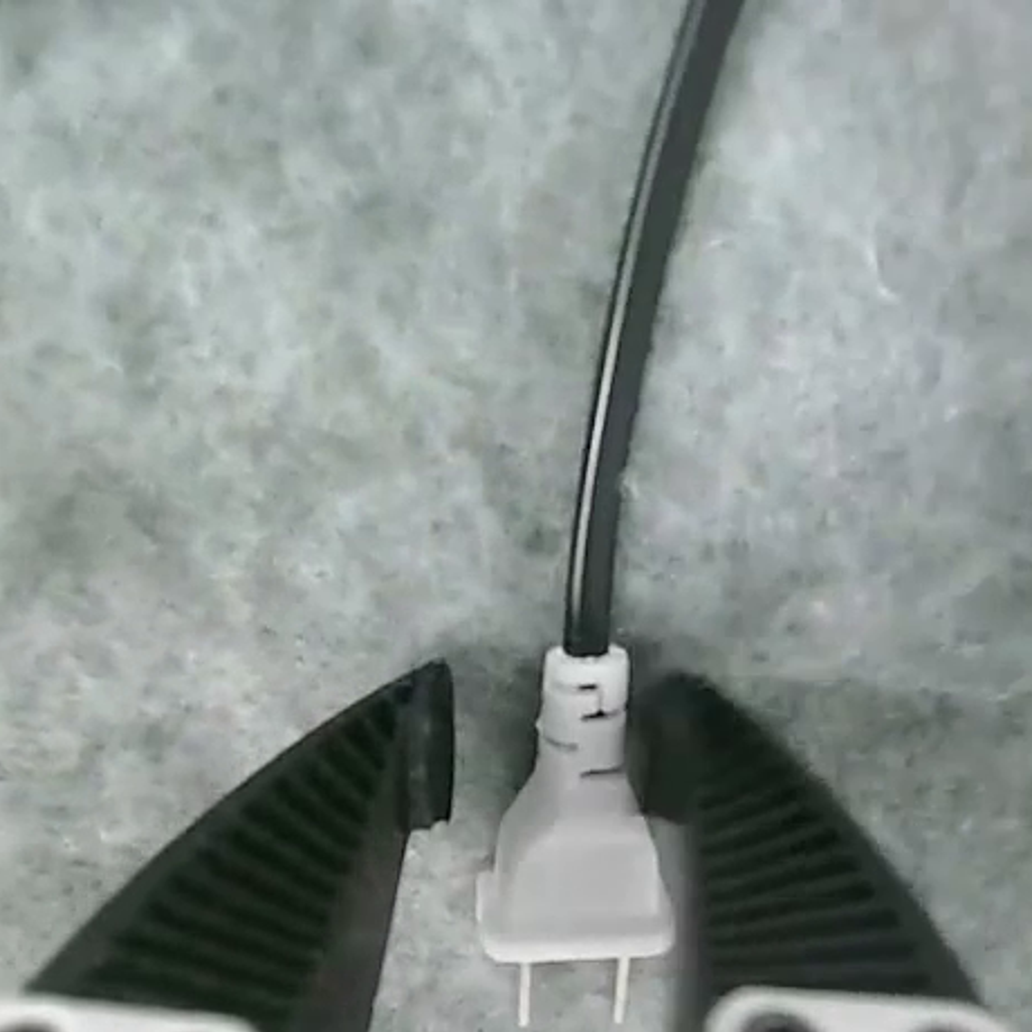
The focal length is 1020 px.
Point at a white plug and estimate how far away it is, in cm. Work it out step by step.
Position in the image: (570, 891)
Opposite edges: (546, 656), (579, 960)
Apparent size = sqrt((579 - 546)^2 + (960 - 656)^2) = 306 px
Real size ≈ 3.6 cm
Depth = focal length * real size / apparent size = 1020 * 3.6 / 306 = 12.0 cm
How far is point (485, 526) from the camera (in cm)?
11.9
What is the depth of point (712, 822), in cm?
9.8
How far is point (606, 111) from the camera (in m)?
0.10
